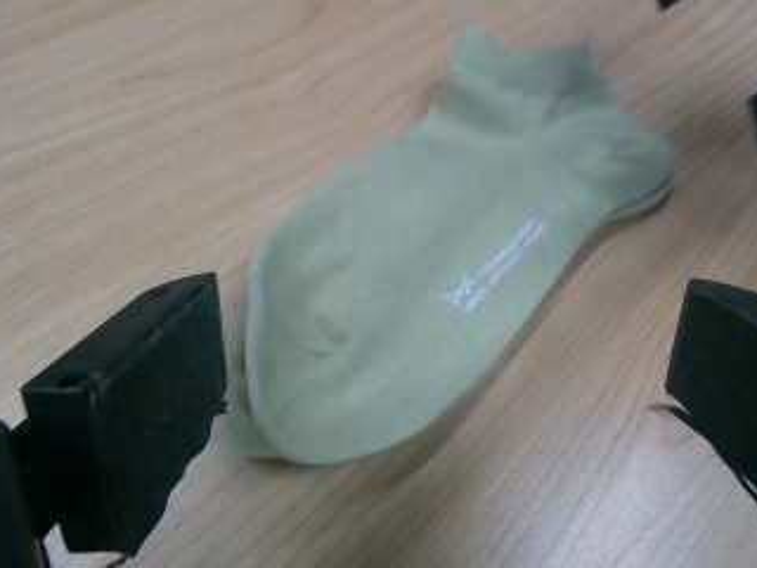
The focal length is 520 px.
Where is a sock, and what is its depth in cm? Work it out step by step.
Pixel: (412, 259)
Endpoints: (338, 174), (506, 344)
Size in pixels = sqrt((506 - 338)^2 + (344 - 174)^2) = 239 px
Actual size: about 7.7 cm
Depth = focal length * actual size / size in pixels = 520 * 7.7 / 239 = 16.8 cm
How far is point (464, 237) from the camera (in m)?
0.174
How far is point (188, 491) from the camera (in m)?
0.129
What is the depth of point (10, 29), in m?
0.204
